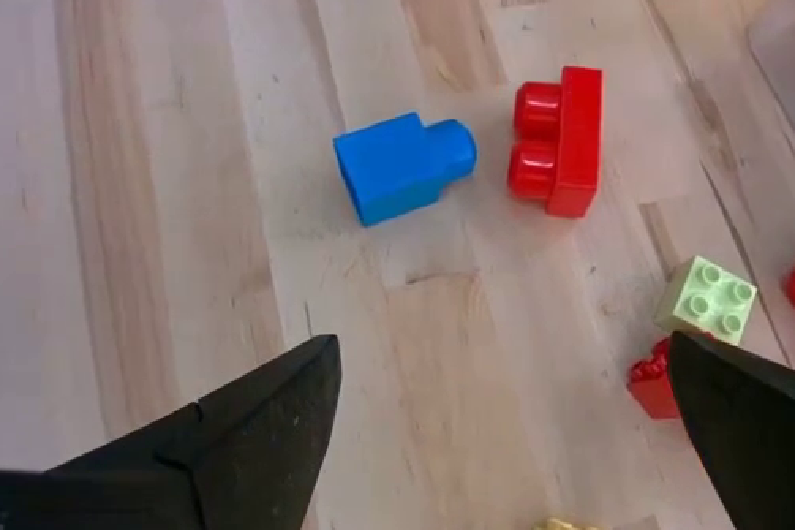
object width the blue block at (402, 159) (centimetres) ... 4.0
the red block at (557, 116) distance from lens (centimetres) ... 23.6
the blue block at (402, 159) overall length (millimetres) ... 58
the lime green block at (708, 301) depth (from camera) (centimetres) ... 22.2
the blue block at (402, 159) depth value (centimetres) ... 21.4
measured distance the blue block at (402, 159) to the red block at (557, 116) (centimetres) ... 7.6
